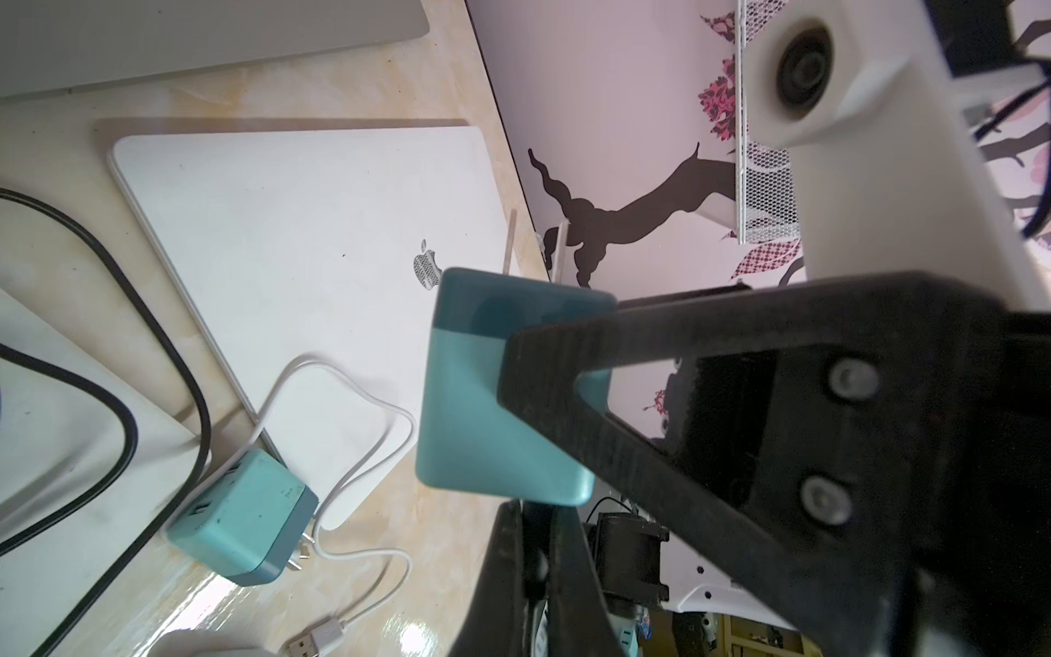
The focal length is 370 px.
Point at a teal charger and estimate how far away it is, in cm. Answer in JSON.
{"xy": [238, 530], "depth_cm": 16.5}
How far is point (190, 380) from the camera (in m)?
0.18
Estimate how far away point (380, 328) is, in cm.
26.8
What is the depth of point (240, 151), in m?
0.20
